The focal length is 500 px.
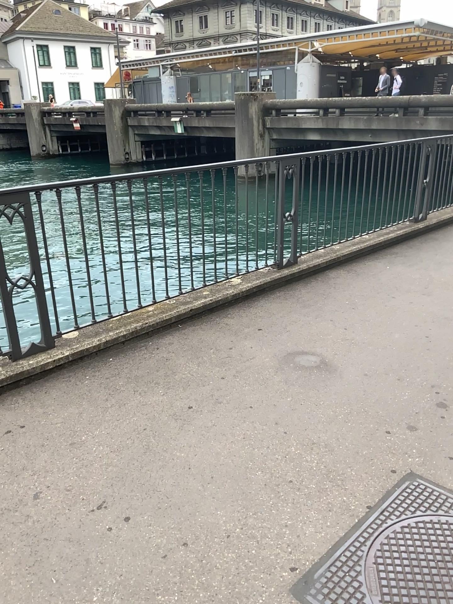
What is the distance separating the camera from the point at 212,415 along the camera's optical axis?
2.66 meters

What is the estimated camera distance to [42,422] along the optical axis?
2627mm

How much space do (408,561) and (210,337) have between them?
205cm

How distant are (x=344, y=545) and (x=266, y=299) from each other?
2574 millimetres

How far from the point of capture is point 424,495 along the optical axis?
81.7 inches

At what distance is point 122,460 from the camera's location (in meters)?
2.34

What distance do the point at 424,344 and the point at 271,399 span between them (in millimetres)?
1278

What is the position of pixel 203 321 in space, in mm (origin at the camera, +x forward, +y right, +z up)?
(3865, -174, -196)

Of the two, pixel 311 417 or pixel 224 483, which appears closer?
pixel 224 483

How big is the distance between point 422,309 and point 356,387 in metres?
1.42

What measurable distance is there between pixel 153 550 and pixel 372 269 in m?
3.73

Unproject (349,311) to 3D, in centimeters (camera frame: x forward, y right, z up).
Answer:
(399, 98, -13)

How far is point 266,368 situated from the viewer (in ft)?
10.3

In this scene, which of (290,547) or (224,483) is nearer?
(290,547)

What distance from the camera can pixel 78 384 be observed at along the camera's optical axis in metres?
2.99

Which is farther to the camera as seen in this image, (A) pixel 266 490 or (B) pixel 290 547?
(A) pixel 266 490

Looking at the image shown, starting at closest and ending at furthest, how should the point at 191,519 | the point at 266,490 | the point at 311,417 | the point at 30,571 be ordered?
the point at 30,571 → the point at 191,519 → the point at 266,490 → the point at 311,417

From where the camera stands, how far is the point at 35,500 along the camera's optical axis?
2.11m

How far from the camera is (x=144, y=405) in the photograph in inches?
109

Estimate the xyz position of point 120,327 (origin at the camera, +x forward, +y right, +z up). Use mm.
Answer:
(3586, -750, -232)

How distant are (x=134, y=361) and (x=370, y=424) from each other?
1.53 m

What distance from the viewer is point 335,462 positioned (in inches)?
90.4

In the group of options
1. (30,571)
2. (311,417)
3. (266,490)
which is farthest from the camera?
(311,417)
